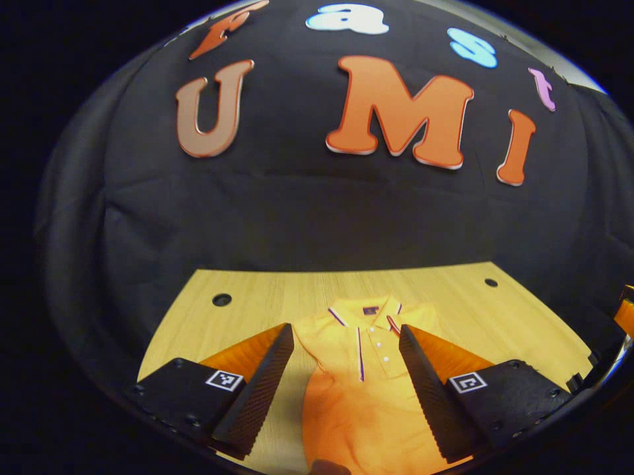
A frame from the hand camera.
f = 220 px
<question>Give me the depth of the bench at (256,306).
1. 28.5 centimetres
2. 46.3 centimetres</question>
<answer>2. 46.3 centimetres</answer>
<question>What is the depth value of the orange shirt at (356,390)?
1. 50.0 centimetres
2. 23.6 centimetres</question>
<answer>2. 23.6 centimetres</answer>
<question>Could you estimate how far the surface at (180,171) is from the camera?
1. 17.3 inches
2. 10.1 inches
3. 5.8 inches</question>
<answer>1. 17.3 inches</answer>
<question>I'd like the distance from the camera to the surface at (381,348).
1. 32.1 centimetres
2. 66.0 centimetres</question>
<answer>1. 32.1 centimetres</answer>
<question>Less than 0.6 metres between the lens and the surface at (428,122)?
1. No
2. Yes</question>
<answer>2. Yes</answer>
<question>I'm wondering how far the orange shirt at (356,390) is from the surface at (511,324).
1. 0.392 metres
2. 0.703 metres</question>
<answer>1. 0.392 metres</answer>
